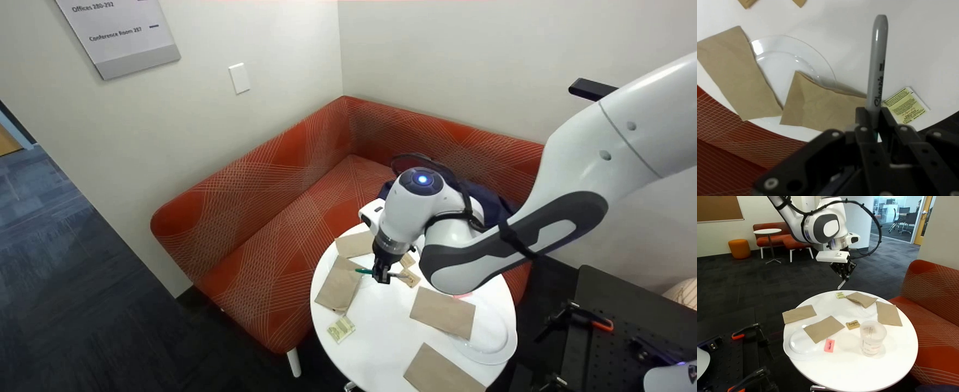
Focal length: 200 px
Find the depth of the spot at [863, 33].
29.5 cm
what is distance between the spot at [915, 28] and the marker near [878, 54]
18.3 cm
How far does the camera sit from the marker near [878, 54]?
13.9 cm
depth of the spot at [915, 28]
28.2 cm
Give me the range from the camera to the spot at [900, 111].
35.2 cm
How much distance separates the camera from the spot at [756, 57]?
33.1 cm
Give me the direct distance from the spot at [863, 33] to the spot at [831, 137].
22.0 cm
